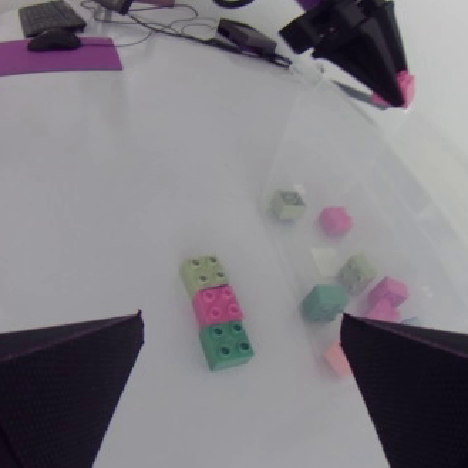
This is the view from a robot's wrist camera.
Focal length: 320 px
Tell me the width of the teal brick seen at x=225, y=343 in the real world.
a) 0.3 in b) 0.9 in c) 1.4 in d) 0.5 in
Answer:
c) 1.4 in
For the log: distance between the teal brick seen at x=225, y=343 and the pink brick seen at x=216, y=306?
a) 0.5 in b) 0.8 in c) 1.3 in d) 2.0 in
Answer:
c) 1.3 in
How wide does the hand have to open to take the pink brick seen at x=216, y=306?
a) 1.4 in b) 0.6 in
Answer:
a) 1.4 in
